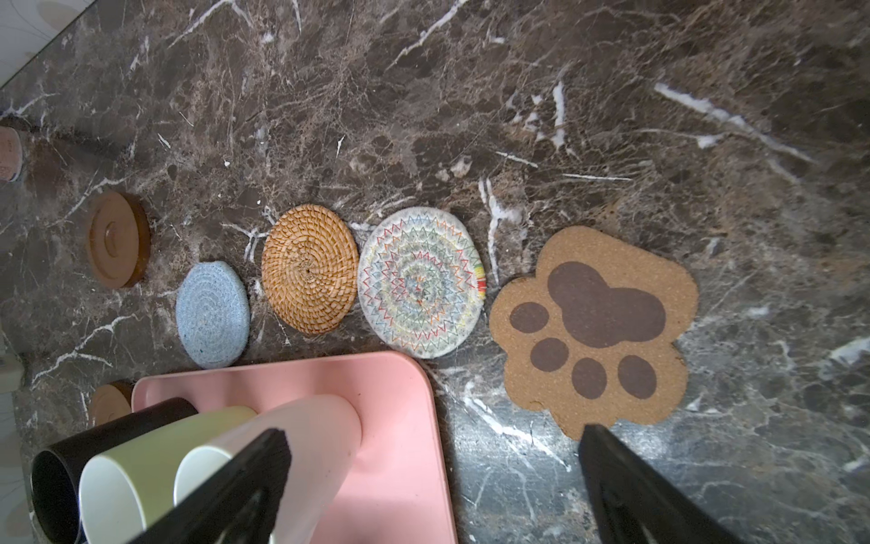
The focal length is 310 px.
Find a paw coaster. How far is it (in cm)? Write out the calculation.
Location: (587, 323)
Endpoints: (557, 423), (631, 245)
Span in pixels = √((631 - 557)² + (423 - 245)²) = 193 px
Real span ≈ 11.7 cm
Distance = focal length × real span / span in pixels = 310 × 11.7 / 193 = 18.8 cm
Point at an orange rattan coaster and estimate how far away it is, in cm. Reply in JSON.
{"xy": [309, 261], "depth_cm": 26.9}
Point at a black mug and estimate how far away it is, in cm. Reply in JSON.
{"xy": [167, 412], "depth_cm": 31.7}
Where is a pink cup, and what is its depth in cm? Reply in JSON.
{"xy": [318, 420], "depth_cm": 22.4}
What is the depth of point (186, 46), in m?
0.319
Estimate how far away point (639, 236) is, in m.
0.188
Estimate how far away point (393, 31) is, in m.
0.237
